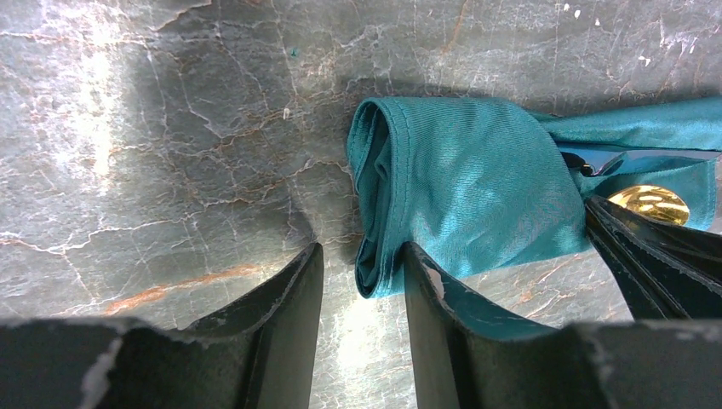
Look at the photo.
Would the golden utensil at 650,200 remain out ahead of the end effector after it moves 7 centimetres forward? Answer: No
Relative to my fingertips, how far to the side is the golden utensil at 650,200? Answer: 161 millimetres right
